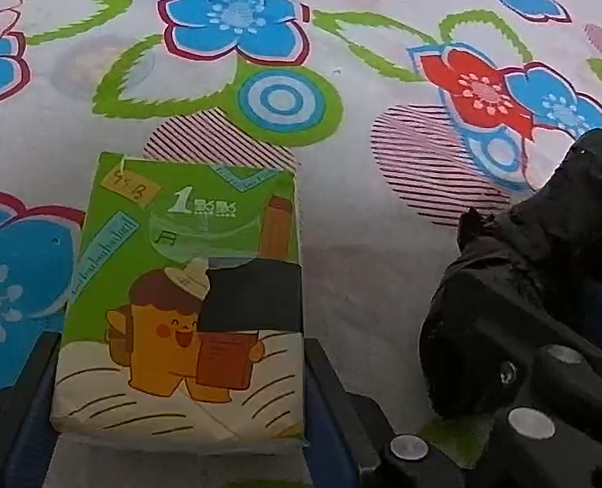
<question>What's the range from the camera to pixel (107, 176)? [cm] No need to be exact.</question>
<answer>12 centimeters</answer>
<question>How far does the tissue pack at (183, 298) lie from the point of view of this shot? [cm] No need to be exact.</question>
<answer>11 centimeters</answer>
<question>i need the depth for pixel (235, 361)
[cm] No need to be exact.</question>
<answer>10 centimeters</answer>
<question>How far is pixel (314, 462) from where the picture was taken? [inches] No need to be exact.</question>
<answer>4 inches</answer>
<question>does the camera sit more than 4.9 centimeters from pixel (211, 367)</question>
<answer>yes</answer>
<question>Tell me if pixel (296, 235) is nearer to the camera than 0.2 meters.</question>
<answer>yes</answer>
